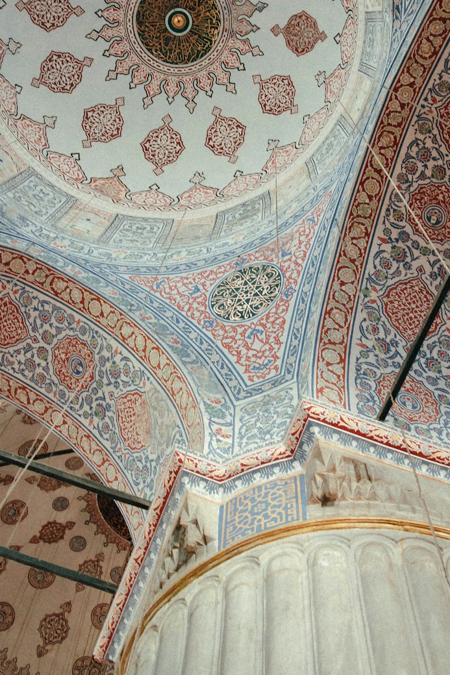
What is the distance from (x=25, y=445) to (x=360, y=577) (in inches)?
308

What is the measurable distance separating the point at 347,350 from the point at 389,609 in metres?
2.44

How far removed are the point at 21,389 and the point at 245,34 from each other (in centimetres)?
457

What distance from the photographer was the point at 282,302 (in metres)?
6.25

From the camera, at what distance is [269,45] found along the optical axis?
24.6 ft

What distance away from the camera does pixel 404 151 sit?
576 centimetres

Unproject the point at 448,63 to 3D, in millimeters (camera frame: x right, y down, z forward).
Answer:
(1849, -2263, 5484)

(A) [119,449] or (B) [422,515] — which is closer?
(B) [422,515]

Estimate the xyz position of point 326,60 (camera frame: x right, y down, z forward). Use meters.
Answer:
(1.07, -2.93, 7.07)

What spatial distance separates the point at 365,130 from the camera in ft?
19.4

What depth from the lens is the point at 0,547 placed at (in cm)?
542

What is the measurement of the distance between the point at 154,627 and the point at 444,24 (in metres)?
4.93

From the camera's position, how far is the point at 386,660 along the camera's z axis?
134 inches

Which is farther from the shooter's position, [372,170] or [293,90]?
[293,90]

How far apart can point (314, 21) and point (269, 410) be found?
14.1ft

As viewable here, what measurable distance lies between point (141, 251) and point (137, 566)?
10.8ft

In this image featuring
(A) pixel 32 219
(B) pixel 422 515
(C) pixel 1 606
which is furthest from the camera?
(C) pixel 1 606

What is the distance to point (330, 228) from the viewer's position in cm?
606

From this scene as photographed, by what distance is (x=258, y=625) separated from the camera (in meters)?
3.78

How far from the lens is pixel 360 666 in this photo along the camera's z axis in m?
3.41

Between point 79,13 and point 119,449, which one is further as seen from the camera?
point 79,13

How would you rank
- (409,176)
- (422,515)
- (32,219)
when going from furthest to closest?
1. (32,219)
2. (409,176)
3. (422,515)

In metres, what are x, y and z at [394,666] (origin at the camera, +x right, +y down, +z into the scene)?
(0.82, 1.58, 3.38)
